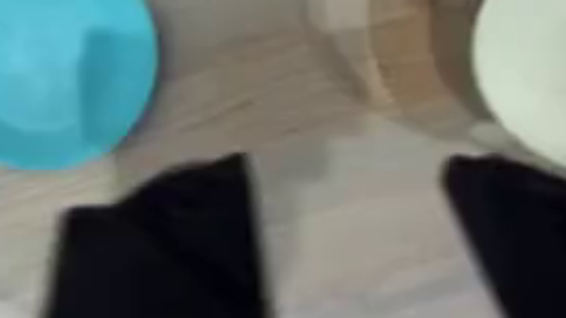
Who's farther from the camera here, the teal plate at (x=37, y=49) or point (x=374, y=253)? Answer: point (x=374, y=253)
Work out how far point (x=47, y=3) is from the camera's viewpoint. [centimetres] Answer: around 35.7 cm
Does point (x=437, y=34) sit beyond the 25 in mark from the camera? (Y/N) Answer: N
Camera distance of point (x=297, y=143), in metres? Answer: around 0.412 m
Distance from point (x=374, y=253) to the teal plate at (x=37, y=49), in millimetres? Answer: around 212 mm
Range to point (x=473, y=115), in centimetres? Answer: around 43.3 cm
